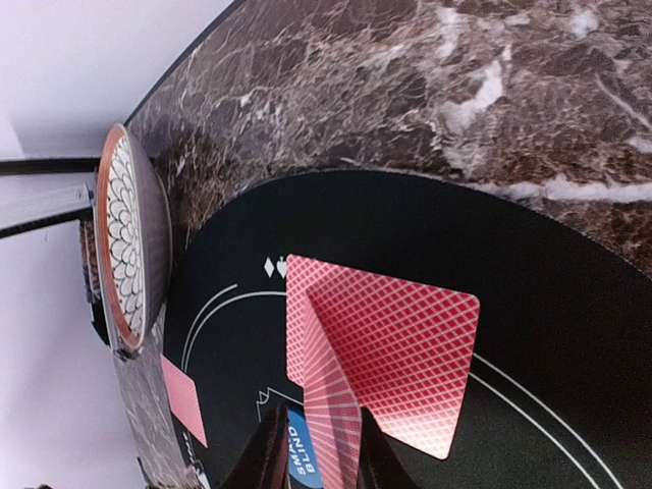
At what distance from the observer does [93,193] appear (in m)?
0.42

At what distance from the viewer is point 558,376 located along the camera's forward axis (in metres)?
0.08

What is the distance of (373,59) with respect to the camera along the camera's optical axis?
0.376 feet

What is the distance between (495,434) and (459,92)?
4.23 inches

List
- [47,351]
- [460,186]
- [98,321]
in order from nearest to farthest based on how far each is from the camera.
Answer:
1. [460,186]
2. [98,321]
3. [47,351]

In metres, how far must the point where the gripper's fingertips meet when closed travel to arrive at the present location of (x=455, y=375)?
0.04

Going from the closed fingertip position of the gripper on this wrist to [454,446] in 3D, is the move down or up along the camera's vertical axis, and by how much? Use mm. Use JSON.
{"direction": "down", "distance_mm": 18}

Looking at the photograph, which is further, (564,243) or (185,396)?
(185,396)

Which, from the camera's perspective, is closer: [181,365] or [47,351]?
[181,365]

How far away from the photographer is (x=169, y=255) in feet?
0.84

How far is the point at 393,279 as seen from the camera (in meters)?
0.12

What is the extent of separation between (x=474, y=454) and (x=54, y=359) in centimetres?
81.8

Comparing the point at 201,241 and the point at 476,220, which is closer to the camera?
the point at 476,220

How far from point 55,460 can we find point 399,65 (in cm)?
97.0

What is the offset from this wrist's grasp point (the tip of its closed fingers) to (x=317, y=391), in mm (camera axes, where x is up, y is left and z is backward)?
(-9, 0, -42)

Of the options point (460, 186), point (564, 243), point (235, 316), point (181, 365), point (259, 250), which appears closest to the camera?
point (564, 243)

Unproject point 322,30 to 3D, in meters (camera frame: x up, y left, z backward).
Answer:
(0.092, -0.003, -0.131)

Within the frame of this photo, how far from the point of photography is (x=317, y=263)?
5.58 inches

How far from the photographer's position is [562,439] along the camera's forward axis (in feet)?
0.24

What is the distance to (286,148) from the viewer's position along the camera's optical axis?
0.504 ft

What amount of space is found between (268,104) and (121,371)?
626 mm

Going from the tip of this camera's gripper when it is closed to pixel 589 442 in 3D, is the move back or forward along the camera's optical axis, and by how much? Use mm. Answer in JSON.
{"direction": "back", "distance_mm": 27}

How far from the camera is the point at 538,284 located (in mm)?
80

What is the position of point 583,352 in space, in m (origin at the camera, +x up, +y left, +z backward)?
(-0.029, -0.071, -0.071)

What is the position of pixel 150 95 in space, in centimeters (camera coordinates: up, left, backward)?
(15.7, 17.4, -31.4)

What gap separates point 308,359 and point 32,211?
16.81 inches

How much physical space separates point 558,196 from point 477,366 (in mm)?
55
